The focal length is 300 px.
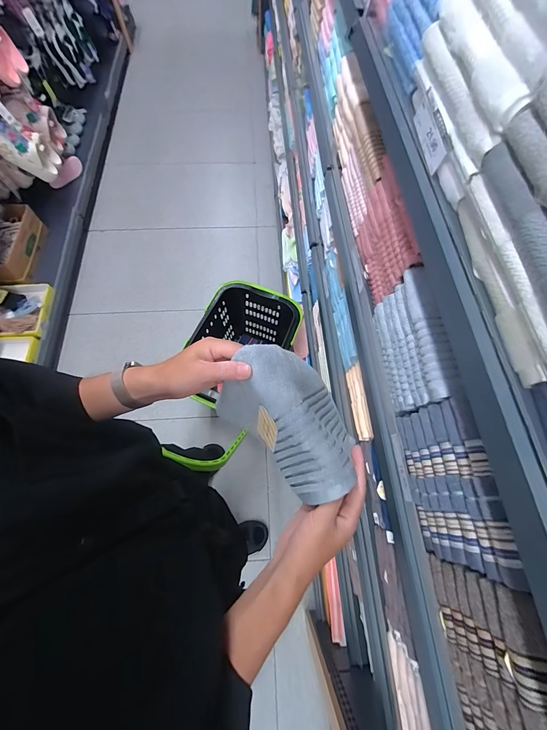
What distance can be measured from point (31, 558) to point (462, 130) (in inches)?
20.66

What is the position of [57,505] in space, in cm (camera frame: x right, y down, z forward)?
(-17.4, 11.2, 24.8)

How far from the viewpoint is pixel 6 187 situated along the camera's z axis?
1.374 metres

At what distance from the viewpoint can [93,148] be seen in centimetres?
194.4

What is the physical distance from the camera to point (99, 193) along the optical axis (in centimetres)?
194.6

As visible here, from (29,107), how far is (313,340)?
5.840ft

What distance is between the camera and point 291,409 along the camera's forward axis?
0.324 meters

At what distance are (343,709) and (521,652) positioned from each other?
738mm

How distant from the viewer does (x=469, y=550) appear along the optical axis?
13.88 inches

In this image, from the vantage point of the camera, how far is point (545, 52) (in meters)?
0.217

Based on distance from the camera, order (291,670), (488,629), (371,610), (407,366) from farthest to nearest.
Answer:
(291,670)
(371,610)
(407,366)
(488,629)

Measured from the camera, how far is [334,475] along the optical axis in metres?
0.318

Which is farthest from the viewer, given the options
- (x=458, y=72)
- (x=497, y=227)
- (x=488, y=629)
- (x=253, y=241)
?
(x=253, y=241)

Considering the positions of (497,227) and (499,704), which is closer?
(497,227)

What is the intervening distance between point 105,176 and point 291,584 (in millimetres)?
2506

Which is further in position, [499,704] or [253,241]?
[253,241]

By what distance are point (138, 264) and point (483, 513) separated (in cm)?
189.9

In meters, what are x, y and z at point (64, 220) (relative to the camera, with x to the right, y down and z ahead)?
(-1.166, -0.815, 1.643)

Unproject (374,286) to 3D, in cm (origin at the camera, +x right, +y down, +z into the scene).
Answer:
(19.7, -15.6, 57.9)

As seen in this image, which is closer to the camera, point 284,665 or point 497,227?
point 497,227

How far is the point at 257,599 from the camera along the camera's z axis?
0.327m

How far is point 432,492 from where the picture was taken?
0.420 m

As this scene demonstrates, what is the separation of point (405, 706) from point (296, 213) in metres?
1.662
